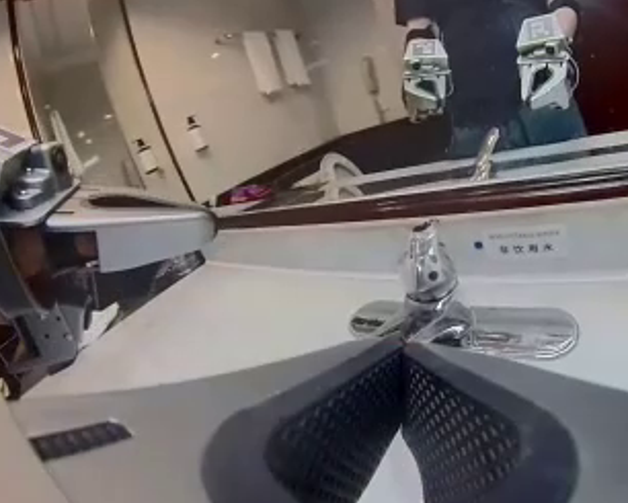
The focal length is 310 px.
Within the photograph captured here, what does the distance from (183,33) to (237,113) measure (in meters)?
0.503

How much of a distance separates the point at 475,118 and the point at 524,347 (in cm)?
73.2

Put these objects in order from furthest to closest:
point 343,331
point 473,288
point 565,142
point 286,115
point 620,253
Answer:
1. point 286,115
2. point 565,142
3. point 343,331
4. point 473,288
5. point 620,253

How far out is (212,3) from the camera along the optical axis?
141.5 cm

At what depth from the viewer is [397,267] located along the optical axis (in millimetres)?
452

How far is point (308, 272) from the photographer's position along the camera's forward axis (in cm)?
60.4

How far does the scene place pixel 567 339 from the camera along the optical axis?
231mm

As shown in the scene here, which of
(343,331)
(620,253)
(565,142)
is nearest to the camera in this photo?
(620,253)

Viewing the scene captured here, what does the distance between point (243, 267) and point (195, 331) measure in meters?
0.225

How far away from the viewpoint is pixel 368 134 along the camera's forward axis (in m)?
1.977

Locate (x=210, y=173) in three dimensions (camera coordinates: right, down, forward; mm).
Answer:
(-527, -369, 1548)

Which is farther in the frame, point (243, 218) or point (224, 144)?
point (224, 144)

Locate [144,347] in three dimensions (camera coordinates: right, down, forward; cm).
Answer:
(-32.9, 19.1, 60.6)

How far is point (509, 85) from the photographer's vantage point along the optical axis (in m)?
0.629

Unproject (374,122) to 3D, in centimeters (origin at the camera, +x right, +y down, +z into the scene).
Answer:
(37.6, -84.9, 190.4)

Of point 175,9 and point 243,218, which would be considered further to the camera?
point 175,9

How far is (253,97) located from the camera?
1635mm

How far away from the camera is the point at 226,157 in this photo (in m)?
1.589

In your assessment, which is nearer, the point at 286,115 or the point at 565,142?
the point at 565,142

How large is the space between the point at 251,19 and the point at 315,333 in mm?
1885

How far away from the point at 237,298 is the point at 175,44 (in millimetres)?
1404

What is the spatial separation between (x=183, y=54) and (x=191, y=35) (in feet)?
0.398

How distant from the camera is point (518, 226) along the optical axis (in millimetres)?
296
